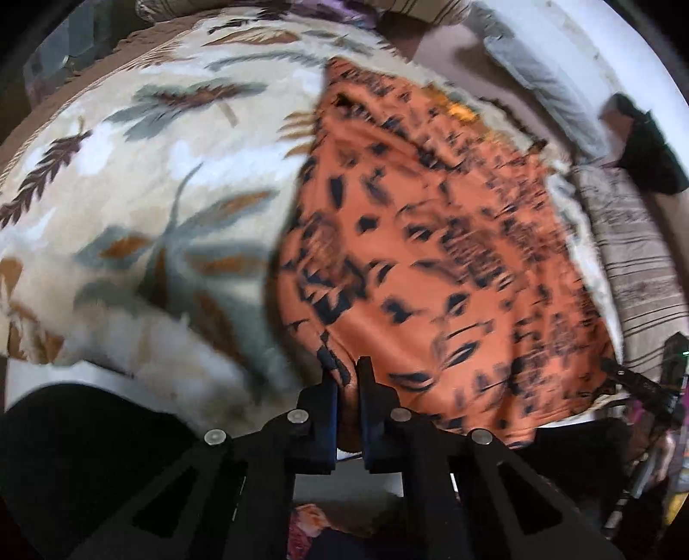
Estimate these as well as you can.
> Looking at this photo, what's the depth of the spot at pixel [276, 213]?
The depth is 5.9 in.
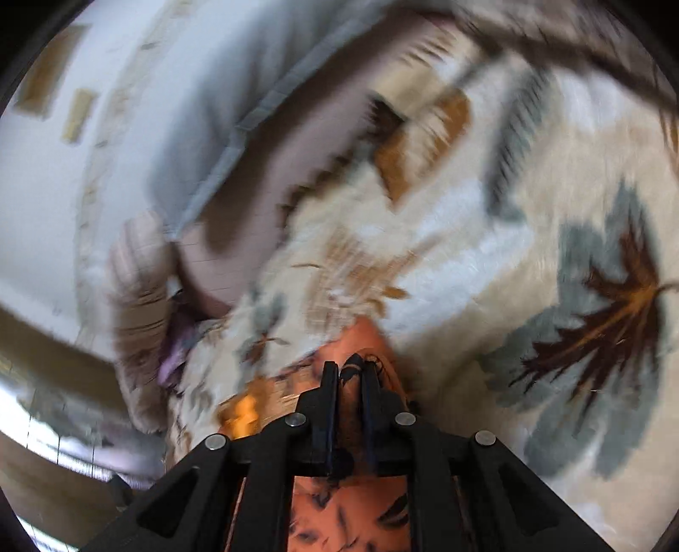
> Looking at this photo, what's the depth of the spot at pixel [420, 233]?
The depth is 7.4 in.
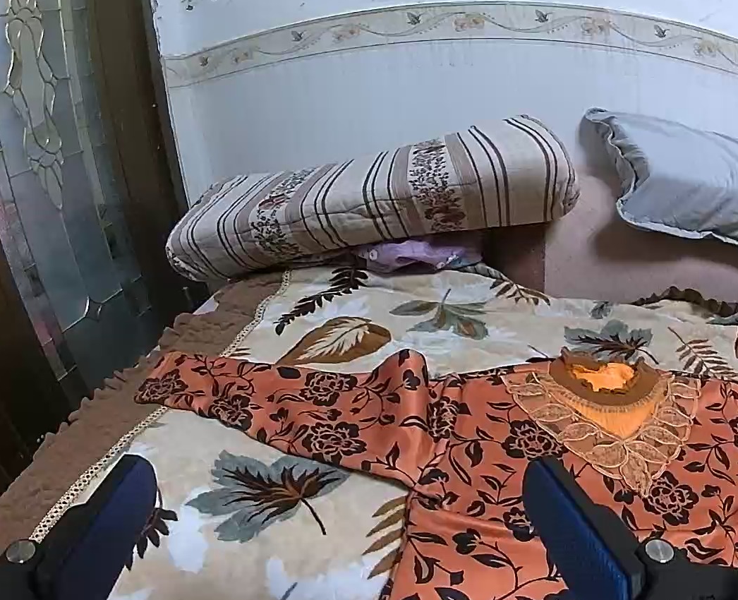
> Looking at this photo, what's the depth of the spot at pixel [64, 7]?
The depth is 25.6 in.
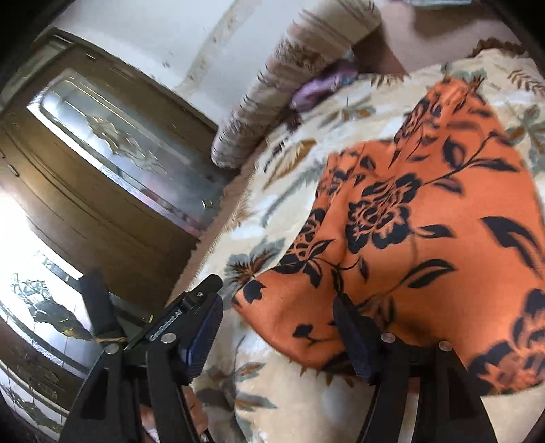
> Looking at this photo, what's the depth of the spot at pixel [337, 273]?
The depth is 6.1 in.
